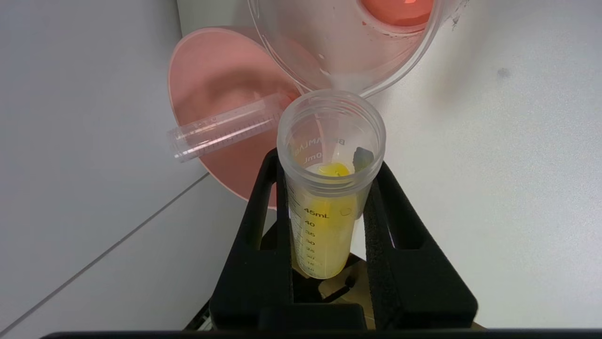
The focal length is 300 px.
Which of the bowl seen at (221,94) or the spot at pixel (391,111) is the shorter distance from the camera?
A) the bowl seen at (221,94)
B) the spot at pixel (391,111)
B)
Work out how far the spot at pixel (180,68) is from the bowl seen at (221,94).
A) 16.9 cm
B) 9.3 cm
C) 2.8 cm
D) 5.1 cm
D)
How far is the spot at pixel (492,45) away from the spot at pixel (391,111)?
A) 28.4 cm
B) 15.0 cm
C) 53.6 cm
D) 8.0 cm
D)
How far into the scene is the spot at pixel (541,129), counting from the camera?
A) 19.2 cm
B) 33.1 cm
A)
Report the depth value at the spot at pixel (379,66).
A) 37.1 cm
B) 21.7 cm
B)
